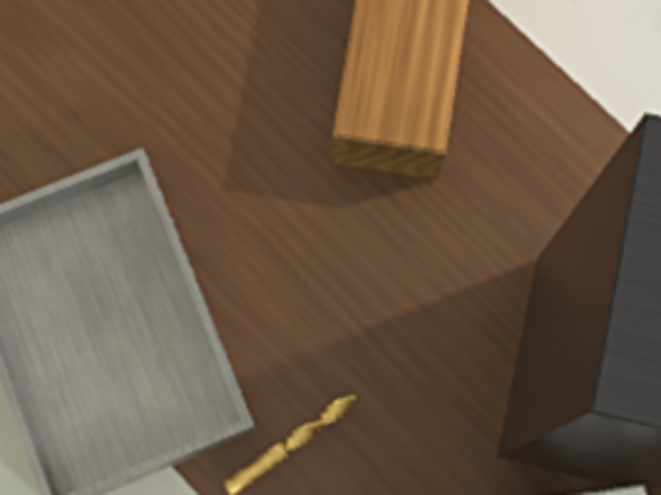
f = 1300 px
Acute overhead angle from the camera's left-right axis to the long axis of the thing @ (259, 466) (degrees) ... 36
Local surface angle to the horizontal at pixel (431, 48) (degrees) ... 0
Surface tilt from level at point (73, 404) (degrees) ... 0
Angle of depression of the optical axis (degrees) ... 78
